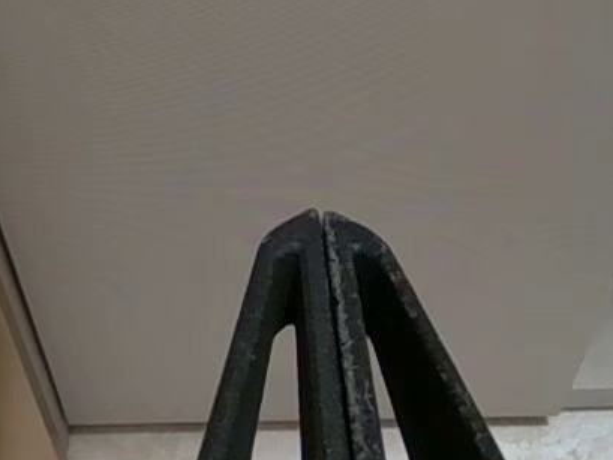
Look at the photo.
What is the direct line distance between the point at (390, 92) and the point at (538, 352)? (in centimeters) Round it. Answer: About 30 centimeters.
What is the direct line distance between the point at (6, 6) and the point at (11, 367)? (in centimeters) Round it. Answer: About 28 centimeters.
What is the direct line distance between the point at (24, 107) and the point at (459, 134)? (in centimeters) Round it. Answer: About 24 centimeters.
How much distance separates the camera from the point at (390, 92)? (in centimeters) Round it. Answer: About 54 centimeters.
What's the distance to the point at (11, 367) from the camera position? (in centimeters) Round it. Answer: About 66 centimeters.
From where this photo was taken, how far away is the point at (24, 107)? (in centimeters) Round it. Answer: About 54 centimeters.
